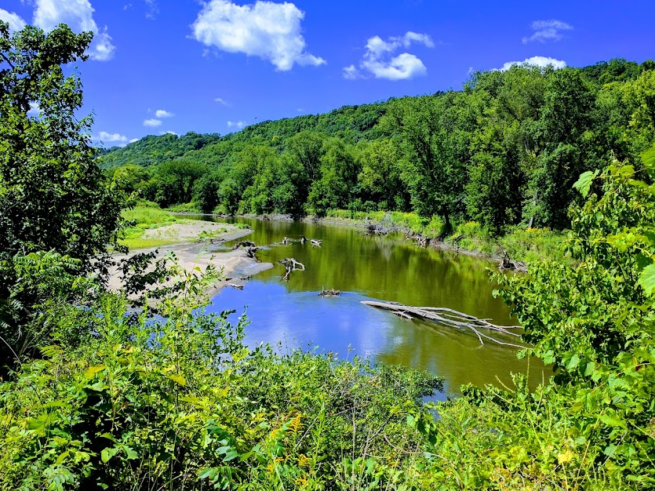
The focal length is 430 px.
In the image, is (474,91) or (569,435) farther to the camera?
(474,91)

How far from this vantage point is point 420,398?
10185 millimetres

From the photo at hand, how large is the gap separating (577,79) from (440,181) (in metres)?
17.2

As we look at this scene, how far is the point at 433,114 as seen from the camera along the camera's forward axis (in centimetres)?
5094

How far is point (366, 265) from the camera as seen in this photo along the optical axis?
33.1 meters

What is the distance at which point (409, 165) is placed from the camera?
51.4 m

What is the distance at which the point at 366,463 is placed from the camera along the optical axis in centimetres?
302

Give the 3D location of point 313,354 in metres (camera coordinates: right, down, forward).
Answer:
(-0.43, 3.25, 12.77)

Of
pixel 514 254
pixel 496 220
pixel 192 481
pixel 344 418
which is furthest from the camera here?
pixel 496 220

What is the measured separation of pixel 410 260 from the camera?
35617mm

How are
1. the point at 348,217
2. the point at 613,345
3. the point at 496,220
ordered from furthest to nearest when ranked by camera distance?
the point at 348,217, the point at 496,220, the point at 613,345

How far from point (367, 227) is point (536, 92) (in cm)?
2732

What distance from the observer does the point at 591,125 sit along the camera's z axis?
112ft

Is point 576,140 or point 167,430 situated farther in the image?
point 576,140

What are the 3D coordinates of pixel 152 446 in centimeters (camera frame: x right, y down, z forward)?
(-132, 151, 318)

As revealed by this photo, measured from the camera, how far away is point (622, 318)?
285cm

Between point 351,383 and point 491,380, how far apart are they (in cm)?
734

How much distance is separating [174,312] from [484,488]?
3.51 metres

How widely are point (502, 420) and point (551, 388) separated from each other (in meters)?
2.03

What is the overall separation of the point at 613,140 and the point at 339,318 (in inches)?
1117

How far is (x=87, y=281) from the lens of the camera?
6685mm

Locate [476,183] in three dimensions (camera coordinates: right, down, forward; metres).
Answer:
(14.45, -5.99, 41.69)

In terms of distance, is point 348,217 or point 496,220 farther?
point 348,217
